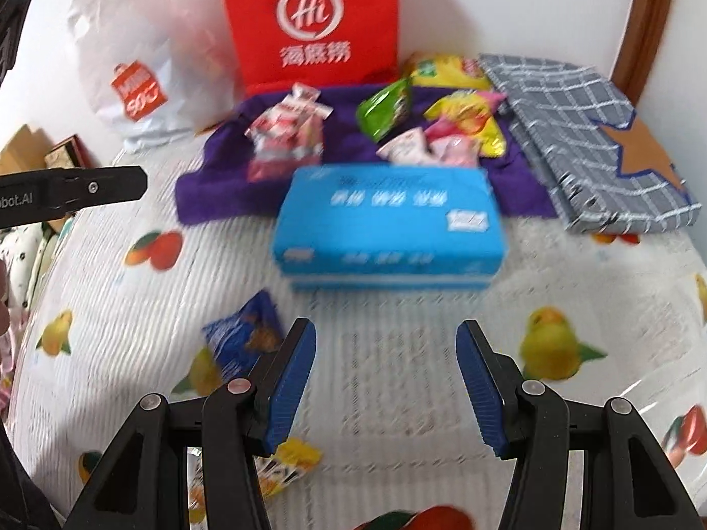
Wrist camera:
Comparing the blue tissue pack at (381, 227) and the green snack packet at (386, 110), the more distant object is the green snack packet.
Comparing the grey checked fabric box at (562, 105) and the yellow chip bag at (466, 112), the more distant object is the grey checked fabric box.
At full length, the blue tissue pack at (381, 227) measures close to 6 inches.
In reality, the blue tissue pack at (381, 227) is 4 inches wide.
